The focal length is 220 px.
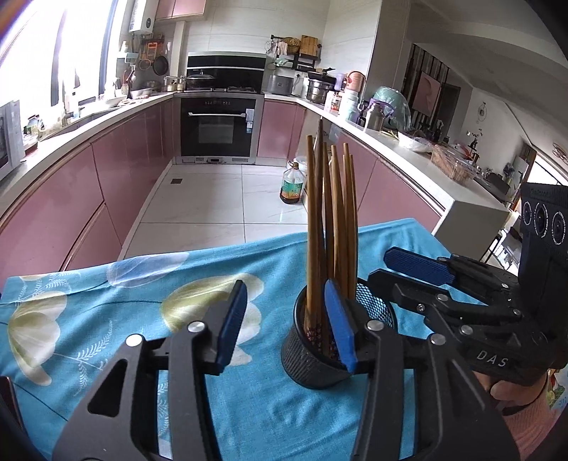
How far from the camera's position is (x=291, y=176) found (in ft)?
5.554

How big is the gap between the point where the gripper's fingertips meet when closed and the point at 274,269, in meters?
0.174

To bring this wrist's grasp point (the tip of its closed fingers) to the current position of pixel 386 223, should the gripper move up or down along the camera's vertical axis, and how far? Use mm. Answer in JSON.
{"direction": "up", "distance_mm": 47}

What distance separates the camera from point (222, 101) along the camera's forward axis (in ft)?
5.877

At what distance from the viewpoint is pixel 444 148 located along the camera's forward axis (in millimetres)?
735

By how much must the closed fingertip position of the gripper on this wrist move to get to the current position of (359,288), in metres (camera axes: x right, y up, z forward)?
(0.069, -0.020, 0.059)

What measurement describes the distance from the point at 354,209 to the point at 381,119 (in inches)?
47.07

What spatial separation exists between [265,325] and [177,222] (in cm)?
139.4

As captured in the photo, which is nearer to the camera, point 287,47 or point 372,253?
point 372,253

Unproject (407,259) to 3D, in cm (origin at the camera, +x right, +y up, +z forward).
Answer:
(9.2, -2.3, 14.6)

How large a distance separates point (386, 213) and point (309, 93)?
151.2 centimetres

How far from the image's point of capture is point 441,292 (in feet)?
0.340

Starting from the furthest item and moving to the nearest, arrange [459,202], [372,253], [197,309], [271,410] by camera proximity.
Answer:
[459,202] > [372,253] > [197,309] > [271,410]

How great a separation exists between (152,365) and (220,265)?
0.751 ft

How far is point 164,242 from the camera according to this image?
4.088ft

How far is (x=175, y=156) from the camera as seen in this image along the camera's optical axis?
2025mm

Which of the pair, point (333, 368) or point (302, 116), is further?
point (302, 116)

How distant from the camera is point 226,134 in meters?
2.032

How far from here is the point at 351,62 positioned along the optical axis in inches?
55.96

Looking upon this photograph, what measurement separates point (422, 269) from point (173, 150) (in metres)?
2.410

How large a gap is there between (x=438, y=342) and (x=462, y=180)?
2.900ft

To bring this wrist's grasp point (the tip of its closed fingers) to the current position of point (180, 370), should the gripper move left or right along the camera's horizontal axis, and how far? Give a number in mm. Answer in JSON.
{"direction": "left", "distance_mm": 33}

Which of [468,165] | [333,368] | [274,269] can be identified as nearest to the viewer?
[333,368]

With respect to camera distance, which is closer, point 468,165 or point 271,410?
point 271,410

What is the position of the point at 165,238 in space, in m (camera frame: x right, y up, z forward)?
(-0.784, -0.058, 1.275)

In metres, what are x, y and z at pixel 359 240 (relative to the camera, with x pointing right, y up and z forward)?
(0.136, -0.022, 0.387)

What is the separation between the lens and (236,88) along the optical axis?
1895 millimetres
